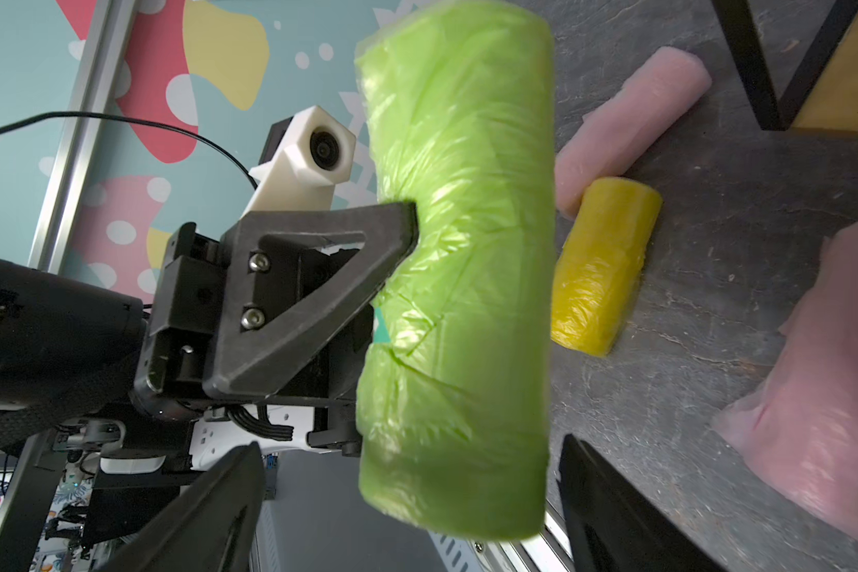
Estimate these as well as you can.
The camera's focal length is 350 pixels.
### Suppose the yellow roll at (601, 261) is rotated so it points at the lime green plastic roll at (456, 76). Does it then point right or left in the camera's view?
left

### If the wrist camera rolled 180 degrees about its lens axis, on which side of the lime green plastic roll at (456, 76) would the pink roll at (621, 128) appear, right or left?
left

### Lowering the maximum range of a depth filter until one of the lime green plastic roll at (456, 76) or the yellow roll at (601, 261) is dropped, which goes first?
the yellow roll

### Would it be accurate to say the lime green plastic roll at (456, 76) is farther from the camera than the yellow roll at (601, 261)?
no

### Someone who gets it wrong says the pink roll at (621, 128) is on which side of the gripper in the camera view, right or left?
left

